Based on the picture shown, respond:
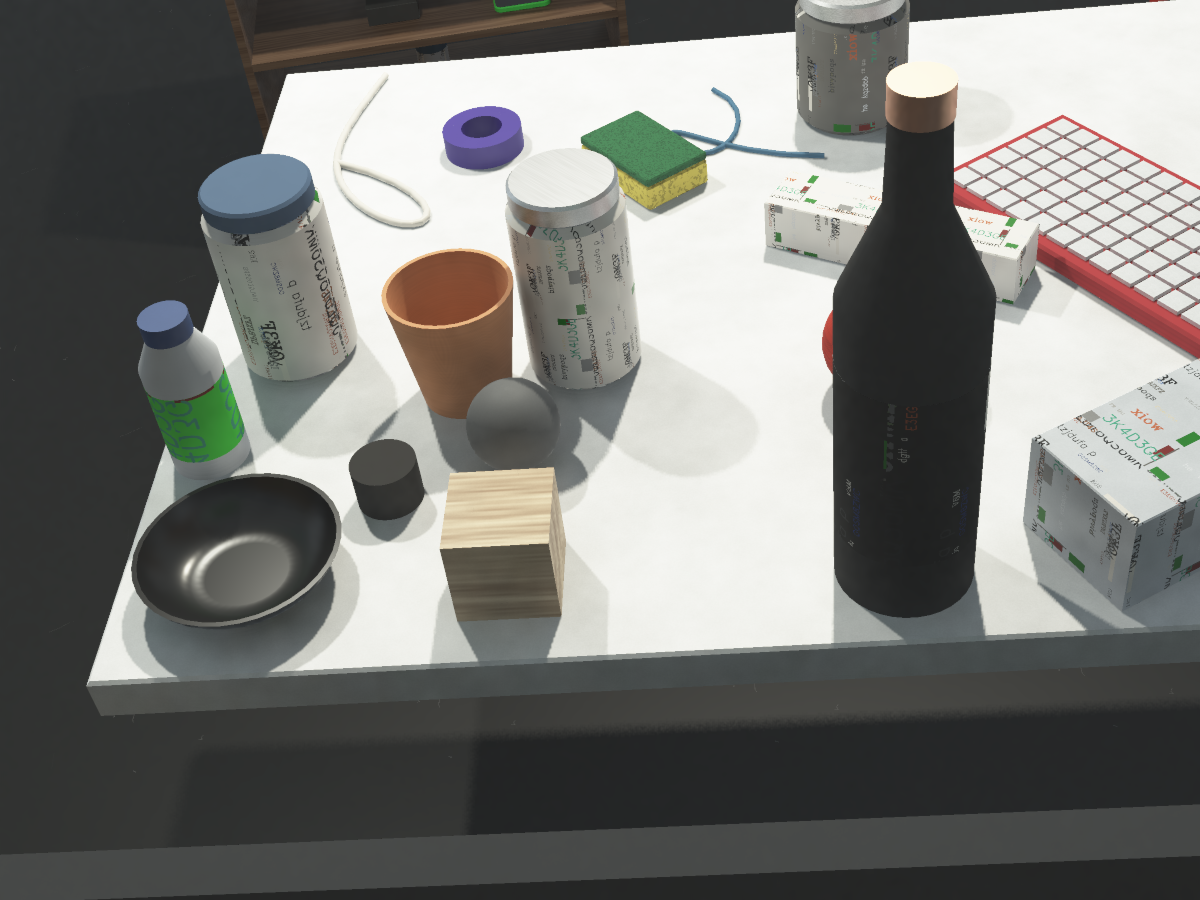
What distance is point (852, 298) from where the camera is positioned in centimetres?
73.5

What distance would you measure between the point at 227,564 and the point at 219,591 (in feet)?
0.069

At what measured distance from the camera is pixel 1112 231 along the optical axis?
105.1 centimetres

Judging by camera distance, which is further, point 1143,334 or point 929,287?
point 1143,334

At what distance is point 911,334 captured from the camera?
0.721m

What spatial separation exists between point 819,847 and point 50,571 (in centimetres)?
155.1

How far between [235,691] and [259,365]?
0.829 feet

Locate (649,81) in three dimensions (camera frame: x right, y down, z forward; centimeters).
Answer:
(4.0, -30.0, 129.1)

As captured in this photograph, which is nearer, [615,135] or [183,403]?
[183,403]

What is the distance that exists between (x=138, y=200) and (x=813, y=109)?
1.592m

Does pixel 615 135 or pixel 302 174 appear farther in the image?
pixel 615 135

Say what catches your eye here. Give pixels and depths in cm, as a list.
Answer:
- jar (278,266): 98.2 cm

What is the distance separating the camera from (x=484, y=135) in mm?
1252

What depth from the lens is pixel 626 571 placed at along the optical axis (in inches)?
35.16

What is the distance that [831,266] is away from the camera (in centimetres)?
108.3

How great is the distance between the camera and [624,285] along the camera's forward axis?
0.972 meters

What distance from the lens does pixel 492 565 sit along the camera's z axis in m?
0.847

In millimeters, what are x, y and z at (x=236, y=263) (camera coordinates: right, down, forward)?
(-225, -115, 981)
